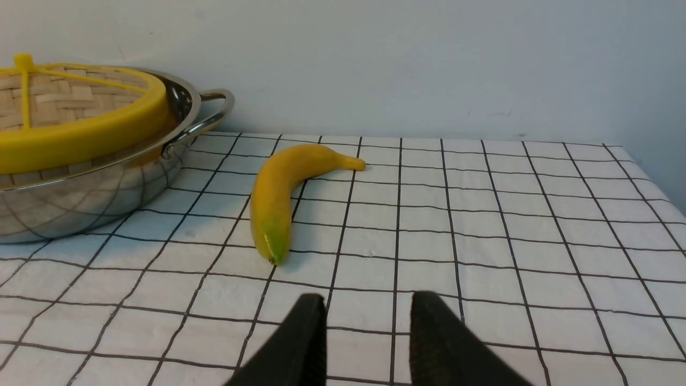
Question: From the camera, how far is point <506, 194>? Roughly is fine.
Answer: Approximately 434mm.

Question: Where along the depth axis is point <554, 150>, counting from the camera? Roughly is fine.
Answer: Approximately 504mm.

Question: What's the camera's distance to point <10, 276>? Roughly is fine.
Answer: Approximately 340mm.

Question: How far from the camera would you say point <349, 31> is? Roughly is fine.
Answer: Approximately 478mm.

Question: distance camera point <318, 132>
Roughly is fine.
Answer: Approximately 547mm.

